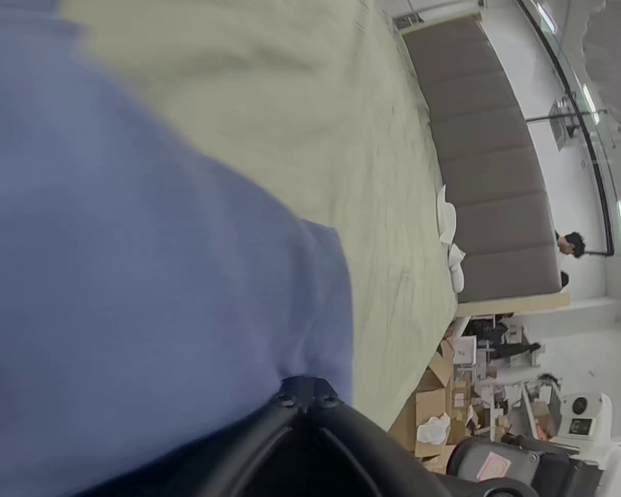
Operator: From the camera's point of view, which is nearer: the spot at pixel (552,270) or the spot at pixel (459,93)?
Robot: the spot at pixel (552,270)
Operator: Measure the straight-line distance from the spot at pixel (490,303) to the spot at pixel (259,424).
Robot: roughly 94.0 centimetres
Operator: So how far away from us is the spot at pixel (259,424) in this picture?
Robot: roughly 7.7 centimetres
Operator: Depth check: which is nearer the camera, the spot at pixel (435,184) or the spot at pixel (318,423)?
Robot: the spot at pixel (318,423)
